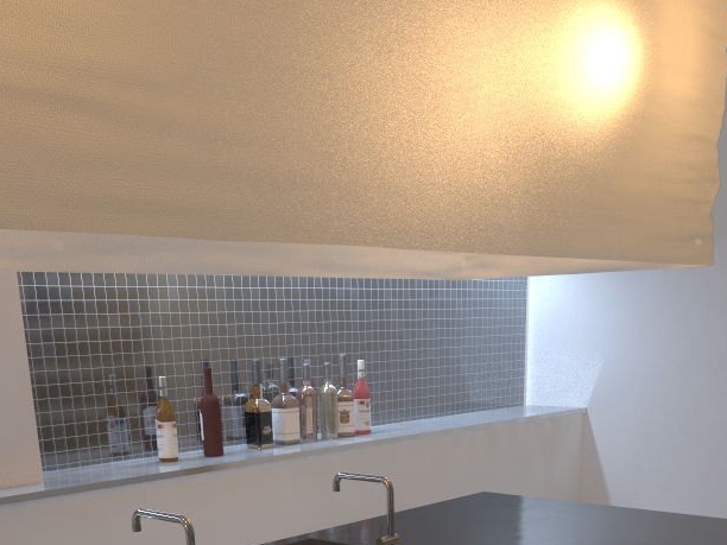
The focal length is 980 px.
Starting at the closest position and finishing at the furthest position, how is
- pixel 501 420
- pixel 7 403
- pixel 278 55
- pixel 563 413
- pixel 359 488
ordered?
pixel 278 55 < pixel 7 403 < pixel 359 488 < pixel 501 420 < pixel 563 413

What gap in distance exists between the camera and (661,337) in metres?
2.92

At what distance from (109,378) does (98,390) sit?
4 cm

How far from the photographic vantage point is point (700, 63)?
1432 millimetres

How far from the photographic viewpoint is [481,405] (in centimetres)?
303

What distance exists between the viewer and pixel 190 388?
2.22 m

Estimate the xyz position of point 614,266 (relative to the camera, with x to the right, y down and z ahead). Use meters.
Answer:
(0.38, 0.00, 1.58)

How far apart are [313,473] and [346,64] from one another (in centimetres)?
139

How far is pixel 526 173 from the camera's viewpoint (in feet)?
3.73

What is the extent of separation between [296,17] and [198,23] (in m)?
0.10

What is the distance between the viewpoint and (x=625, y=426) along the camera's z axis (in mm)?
2971

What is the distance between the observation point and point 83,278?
2.05 m

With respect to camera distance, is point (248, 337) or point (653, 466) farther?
point (653, 466)

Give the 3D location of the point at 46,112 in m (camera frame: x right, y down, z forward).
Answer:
(-0.21, -0.09, 0.72)

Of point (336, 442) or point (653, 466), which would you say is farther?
point (653, 466)

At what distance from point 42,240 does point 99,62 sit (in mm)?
486

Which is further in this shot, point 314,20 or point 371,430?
point 371,430

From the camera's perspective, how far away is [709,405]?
2.81 meters

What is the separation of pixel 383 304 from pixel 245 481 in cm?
80

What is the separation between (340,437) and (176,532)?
609mm

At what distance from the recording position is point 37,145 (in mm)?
710

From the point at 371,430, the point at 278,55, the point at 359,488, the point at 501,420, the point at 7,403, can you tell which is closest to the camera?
the point at 278,55

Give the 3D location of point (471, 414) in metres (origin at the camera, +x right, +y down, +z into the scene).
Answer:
(0.31, 0.40, 2.91)
